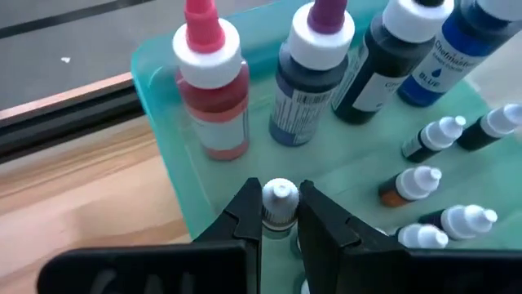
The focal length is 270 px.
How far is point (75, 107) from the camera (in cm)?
18.4
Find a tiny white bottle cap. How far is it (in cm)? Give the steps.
Position in the image: (280, 189)
Edges: (280, 178), (280, 230)
Size in pixels = 230 − 178 = 52 px
True size ≈ 2.0 cm
Distance from the camera = focal length × true size / size in pixels = 270 × 2.0 / 52 = 10.4 cm
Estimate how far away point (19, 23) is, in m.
1.221
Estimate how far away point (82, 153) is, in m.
0.187
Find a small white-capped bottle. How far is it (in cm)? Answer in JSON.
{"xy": [410, 186], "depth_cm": 14.7}
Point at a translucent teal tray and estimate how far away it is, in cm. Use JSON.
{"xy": [351, 158], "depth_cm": 19.0}
